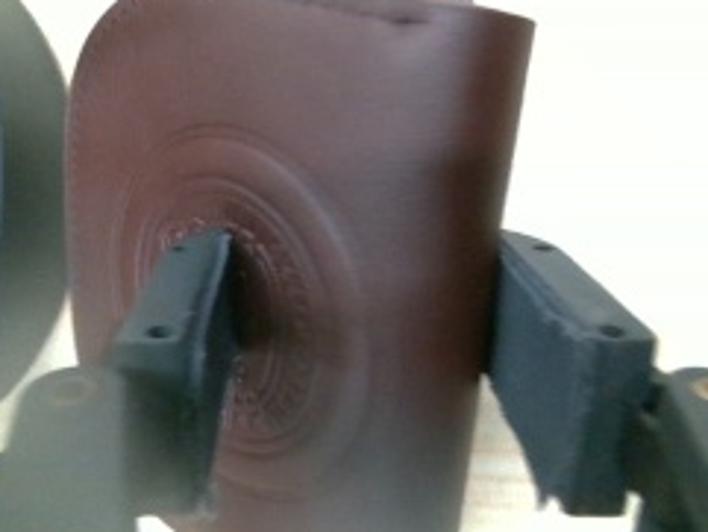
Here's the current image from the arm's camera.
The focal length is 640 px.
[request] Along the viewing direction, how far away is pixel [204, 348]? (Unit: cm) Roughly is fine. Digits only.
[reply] 7
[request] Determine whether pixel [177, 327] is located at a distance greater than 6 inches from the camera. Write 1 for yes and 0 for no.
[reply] 0
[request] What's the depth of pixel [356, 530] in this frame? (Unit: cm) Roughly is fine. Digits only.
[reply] 9
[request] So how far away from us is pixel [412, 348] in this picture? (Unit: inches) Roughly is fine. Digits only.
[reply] 3
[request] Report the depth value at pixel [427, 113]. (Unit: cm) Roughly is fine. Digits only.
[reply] 8
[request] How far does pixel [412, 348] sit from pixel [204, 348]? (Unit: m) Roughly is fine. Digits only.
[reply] 0.03
